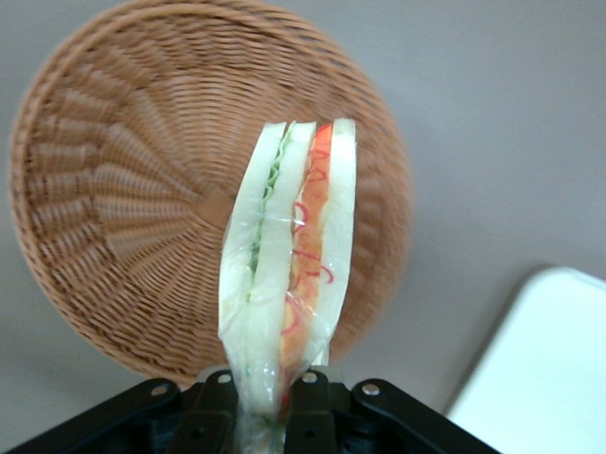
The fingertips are 16.5 cm off the table.
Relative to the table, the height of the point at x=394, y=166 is 6.0 cm.
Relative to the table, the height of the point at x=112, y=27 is 5.9 cm.
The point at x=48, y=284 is 5.6 cm above the table.
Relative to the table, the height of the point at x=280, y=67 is 3.0 cm.
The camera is 31.0 cm above the table.
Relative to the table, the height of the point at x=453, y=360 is 0.0 cm.
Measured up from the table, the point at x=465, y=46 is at 0.0 cm.
